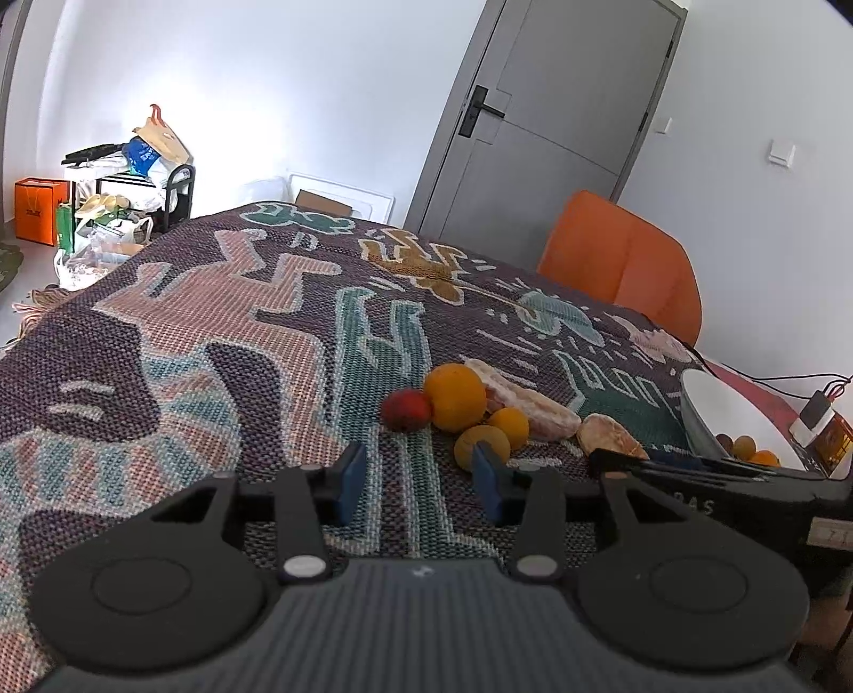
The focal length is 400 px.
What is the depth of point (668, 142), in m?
1.237
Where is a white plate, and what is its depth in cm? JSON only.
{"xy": [724, 410], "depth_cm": 34.1}
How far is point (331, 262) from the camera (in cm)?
34.1
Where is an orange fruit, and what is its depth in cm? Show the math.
Position in the image: (454, 391)
Edges: (431, 404), (485, 388)
Size in pixels = √((485 - 431)² + (404 - 388)²) = 56 px
Actual size ≈ 2.9 cm
Distance from the camera = focal length · actual size / size in pixels = 400 · 2.9 / 56 = 20.7 cm
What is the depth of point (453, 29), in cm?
117.5
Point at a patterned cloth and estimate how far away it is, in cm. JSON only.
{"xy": [250, 345], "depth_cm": 21.2}
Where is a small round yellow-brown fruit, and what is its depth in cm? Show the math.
Position in the image: (511, 419)
Edges: (498, 410), (527, 441)
Size in pixels = √((527 - 498)² + (441 - 410)²) = 42 px
Actual size ≈ 2.3 cm
Distance from the camera = focal length · actual size / size in pixels = 400 · 2.3 / 42 = 21.9 cm
